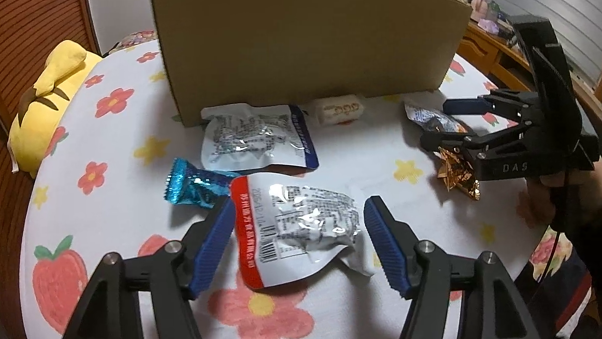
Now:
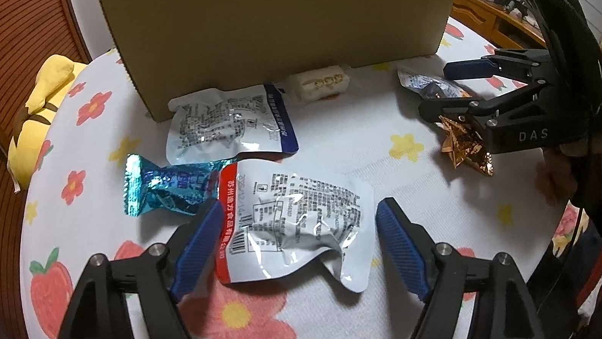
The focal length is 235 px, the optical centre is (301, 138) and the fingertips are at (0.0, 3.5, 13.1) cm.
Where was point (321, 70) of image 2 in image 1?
[340, 98]
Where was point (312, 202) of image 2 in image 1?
[326, 210]
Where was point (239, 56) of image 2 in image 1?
[272, 78]
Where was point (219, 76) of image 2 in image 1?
[249, 92]
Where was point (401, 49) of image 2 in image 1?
[409, 83]
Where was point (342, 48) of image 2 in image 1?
[358, 78]
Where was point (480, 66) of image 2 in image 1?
[476, 105]
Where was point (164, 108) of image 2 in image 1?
[195, 115]
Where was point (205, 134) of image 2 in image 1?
[239, 145]
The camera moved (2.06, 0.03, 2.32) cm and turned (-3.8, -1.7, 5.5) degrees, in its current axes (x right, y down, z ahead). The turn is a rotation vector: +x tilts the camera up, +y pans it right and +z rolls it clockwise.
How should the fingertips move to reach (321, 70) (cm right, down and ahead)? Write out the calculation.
In image 1: (340, 98)
Lens distortion: small
Without the rotation = (340, 98) rotated by (3.8, 1.7, -5.5) degrees = (343, 78)
Shift in x = 343 - 321 = 22 px
Pixels from centre = 343 - 301 = 42 px
Depth = (focal length · move right - pixels from centre · move ahead) / shift = (235 · 2.06 - 42 · 2.32) / 22 = (484.1 - 97.44) / 22 = 386.66 / 22 = 17.6 cm
Right of the camera = (x - centre x) · depth / focal length = (321 - 301) · 17.6 / 235 = 1.5 cm
Down from the camera = (y - centre y) · depth / focal length = (70 - 138) · 17.6 / 235 = -5.1 cm
Offset = (right, down, depth) - fingertips = (1.5, -5.1, 17.6) - (0.0, 3.5, 13.1) = (1.5, -8.6, 4.5) cm
If I closed now, would that point be between the fingertips? no
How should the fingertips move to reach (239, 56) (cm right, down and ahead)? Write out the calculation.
In image 1: (272, 78)
Lens distortion: too large to triangulate
Depth ≈ 15.1 cm
Right of the camera ≈ -4.3 cm
Down from the camera ≈ -5.6 cm
Offset = (right, down, depth) - fingertips = (-4.3, -5.6, 15.1) - (0.0, 3.5, 13.1) = (-4.3, -9.1, 2.0) cm
If I closed now, would that point be between the fingertips? no
